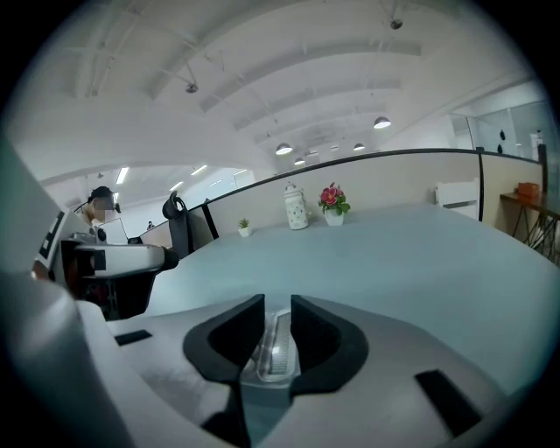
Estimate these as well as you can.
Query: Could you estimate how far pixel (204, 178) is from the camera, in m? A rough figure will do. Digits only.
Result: 5.27
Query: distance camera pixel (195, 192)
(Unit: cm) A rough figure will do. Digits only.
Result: 548
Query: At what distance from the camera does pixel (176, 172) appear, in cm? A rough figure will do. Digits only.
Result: 393
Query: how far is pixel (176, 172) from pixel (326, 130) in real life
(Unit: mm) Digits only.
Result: 5954
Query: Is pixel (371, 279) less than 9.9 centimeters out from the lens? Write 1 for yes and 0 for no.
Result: 0
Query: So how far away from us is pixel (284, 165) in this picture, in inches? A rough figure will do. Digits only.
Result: 229
